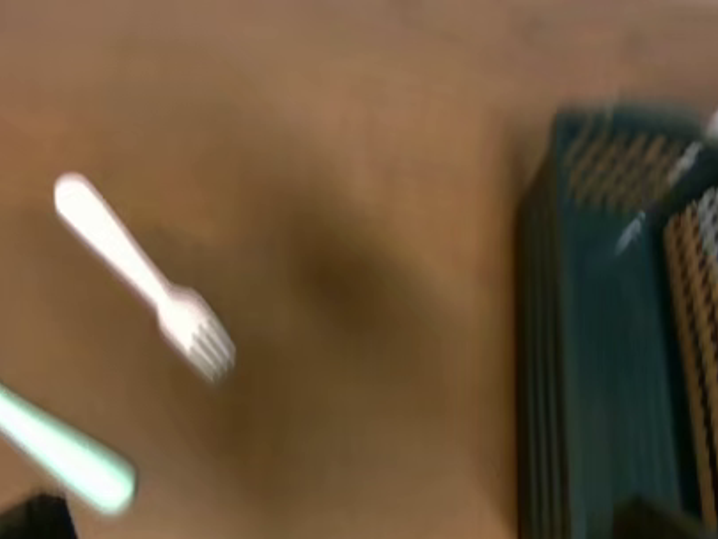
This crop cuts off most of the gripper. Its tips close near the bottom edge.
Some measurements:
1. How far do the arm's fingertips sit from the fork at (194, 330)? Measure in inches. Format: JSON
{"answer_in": 10.3}
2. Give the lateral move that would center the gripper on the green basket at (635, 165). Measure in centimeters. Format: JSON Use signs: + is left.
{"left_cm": -19.5}
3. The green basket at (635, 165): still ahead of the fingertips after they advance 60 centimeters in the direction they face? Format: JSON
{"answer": false}
